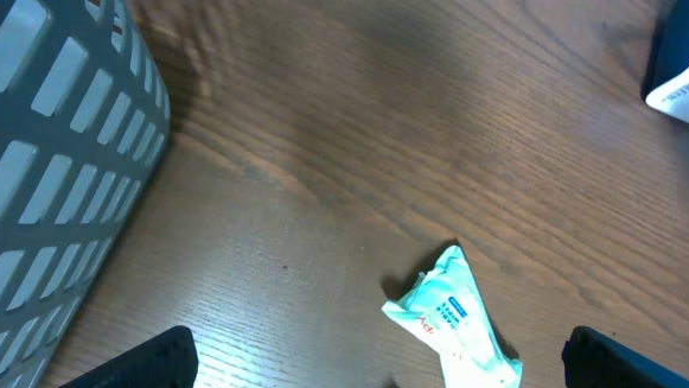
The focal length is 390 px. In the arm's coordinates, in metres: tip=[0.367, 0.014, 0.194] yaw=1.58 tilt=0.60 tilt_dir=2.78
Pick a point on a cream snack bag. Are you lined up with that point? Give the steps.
Cream snack bag: pixel (440, 312)
Spot straight below the gripper: (310, 282)
Gap right in the image ~ 0.090 m
Gap up in the image ~ -0.020 m
Image right, in the arm's axes = (cos(yaw), sin(yaw)) = (cos(1.58), sin(1.58)) = (-0.009, 1.000)
Image up, in the arm's axes = (-sin(yaw), cos(yaw)) = (-1.000, -0.009)
Move = gap right * image right + gap up * image up = 0.090 * (-0.009, 1.000) + (-0.020) * (-1.000, -0.009) = (0.019, 0.090) m
New position = tip + move = (0.367, 0.014) + (0.019, 0.090) = (0.386, 0.104) m
Length of the move = sqrt(0.019**2 + 0.090**2) = 0.092 m
Lined up (within 0.02 m)? 0.092 >= 0.02, so no
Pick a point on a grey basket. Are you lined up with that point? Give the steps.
Grey basket: pixel (82, 107)
Spot straight below the gripper: (310, 282)
Gap right in the image ~ -0.092 m
Gap up in the image ~ 0.073 m
Image right, in the arm's axes = (cos(yaw), sin(yaw)) = (cos(1.58), sin(1.58)) = (-0.009, 1.000)
Image up, in the arm's axes = (-sin(yaw), cos(yaw)) = (-1.000, -0.009)
Move = gap right * image right + gap up * image up = -0.092 * (-0.009, 1.000) + 0.073 * (-1.000, -0.009) = (-0.072, -0.093) m
New position = tip + move = (0.367, 0.014) + (-0.072, -0.093) = (0.295, -0.079) m
Length of the move = sqrt((-0.072)**2 + (-0.093)**2) = 0.118 m
Lined up (within 0.02 m)? 0.118 >= 0.02, so no
